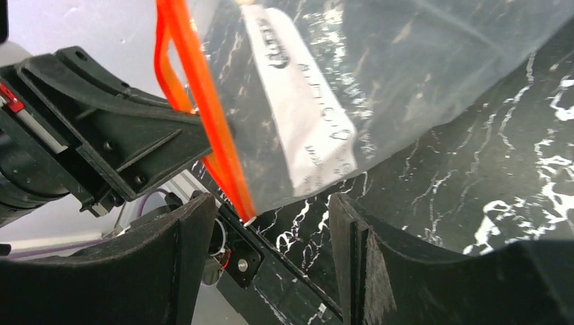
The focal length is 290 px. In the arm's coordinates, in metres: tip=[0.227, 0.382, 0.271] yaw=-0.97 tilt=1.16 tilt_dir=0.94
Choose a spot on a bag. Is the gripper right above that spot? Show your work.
Bag: at (369, 70)
Going straight down, the gripper lands at: (402, 207)
Gap right in the image ≈ -0.025 m
Gap up in the image ≈ 0.177 m
Image right, in the arm's axes = (cos(yaw), sin(yaw)) = (cos(-0.97), sin(-0.97)) = (0.565, -0.825)
Image up, in the arm's axes = (-sin(yaw), cos(yaw)) = (0.825, 0.565)
Move = gap right × image right + gap up × image up = -0.025 × (0.565, -0.825) + 0.177 × (0.825, 0.565) = (0.132, 0.121) m
New position = tip + move = (0.227, 0.382) + (0.132, 0.121) = (0.359, 0.503) m
Length of the move = √(0.132² + 0.121²) = 0.179 m
Lined up (within 0.02 m)? 0.179 ≥ 0.02, so no
